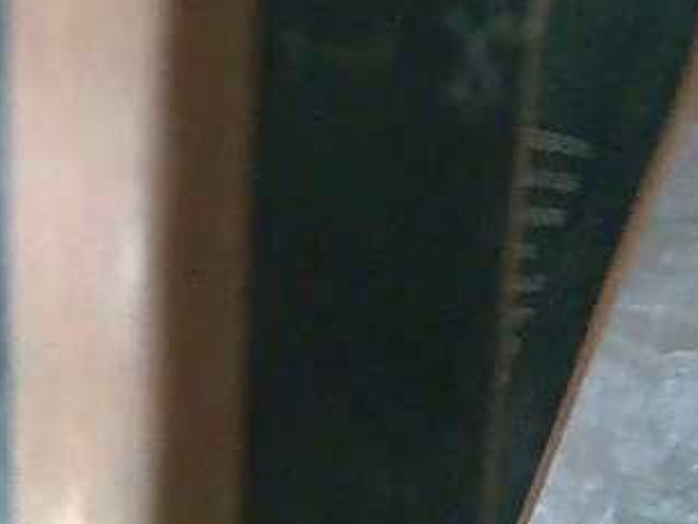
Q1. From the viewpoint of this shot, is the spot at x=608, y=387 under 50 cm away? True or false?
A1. True.

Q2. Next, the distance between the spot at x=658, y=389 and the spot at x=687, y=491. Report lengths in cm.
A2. 4.0 cm.

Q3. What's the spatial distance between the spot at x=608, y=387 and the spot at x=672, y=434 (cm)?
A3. 3.4 cm.

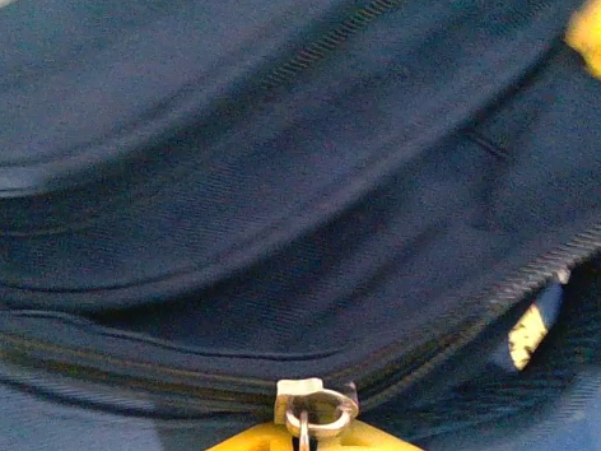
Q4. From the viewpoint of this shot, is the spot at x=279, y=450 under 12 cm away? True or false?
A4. True.

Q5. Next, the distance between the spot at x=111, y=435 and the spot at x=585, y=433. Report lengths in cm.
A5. 18.9 cm.

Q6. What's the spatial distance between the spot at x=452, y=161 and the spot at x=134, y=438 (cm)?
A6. 9.8 cm.

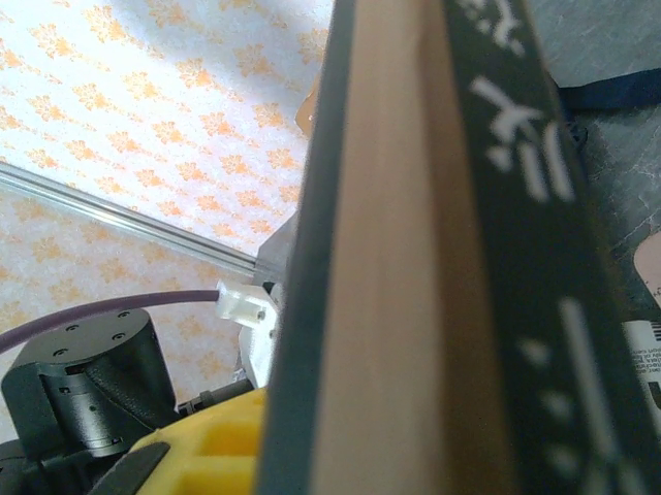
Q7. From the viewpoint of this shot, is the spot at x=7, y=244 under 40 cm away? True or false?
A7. False.

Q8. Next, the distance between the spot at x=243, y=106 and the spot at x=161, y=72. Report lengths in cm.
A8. 12.6 cm.

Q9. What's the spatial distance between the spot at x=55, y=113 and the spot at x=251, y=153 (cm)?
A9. 33.1 cm.

